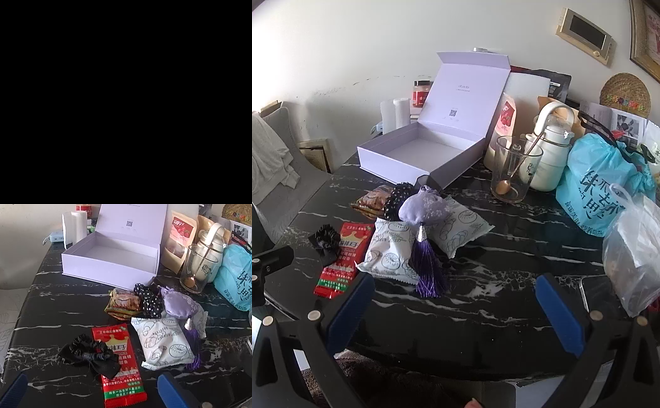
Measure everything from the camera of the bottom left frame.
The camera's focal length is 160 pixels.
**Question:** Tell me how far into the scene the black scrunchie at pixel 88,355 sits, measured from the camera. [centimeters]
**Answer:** 21.1 cm

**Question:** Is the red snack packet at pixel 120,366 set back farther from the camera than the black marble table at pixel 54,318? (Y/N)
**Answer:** N

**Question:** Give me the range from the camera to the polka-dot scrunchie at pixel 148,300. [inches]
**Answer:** 10.5 in

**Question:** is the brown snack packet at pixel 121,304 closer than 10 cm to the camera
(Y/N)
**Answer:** N

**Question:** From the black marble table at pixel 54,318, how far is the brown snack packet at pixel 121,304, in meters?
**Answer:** 0.130 m

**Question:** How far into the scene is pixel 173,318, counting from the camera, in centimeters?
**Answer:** 24.8 cm

